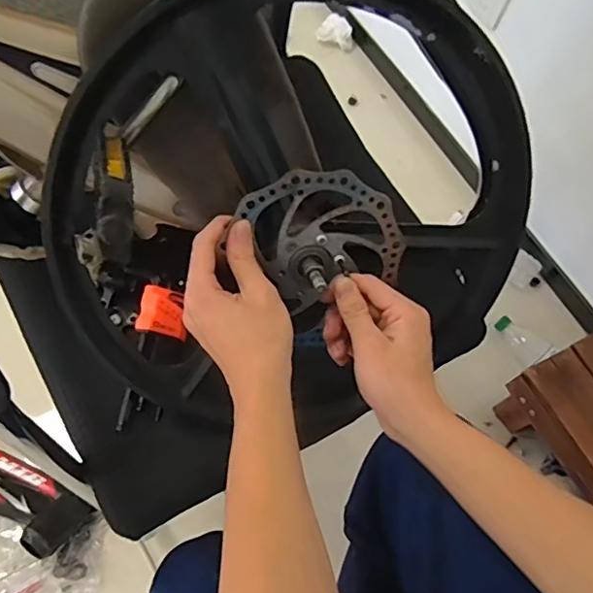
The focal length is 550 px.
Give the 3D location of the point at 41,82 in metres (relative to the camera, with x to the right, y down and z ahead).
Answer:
(-0.205, -0.169, 0.443)

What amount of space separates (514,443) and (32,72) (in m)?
0.960

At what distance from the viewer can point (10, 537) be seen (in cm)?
83.9

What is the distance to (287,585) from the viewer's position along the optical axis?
0.887ft

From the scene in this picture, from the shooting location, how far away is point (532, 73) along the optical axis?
103.7 centimetres

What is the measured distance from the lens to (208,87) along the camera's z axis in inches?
16.25

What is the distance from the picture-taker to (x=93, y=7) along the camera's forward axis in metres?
0.394

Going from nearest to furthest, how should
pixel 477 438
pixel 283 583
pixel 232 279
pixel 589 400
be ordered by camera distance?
pixel 283 583
pixel 477 438
pixel 232 279
pixel 589 400

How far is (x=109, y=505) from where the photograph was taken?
0.559 m

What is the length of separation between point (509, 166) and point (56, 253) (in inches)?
15.10

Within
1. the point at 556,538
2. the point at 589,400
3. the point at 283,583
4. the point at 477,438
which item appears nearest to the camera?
the point at 283,583

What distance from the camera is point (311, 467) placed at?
869mm

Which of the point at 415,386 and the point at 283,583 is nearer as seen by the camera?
the point at 283,583

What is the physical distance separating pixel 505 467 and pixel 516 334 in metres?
0.773

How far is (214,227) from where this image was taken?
1.333 ft

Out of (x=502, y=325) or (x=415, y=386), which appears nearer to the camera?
(x=415, y=386)

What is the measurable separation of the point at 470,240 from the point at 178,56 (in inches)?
11.67

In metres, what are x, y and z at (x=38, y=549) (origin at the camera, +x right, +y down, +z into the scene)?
(-0.405, 0.397, 0.810)

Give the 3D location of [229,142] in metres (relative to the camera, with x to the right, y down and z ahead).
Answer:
(-0.053, -0.119, 0.436)

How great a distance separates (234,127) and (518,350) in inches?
33.27

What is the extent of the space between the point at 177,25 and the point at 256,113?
8.0 cm

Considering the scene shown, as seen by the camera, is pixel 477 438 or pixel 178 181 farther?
pixel 178 181

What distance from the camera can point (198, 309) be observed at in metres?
0.393
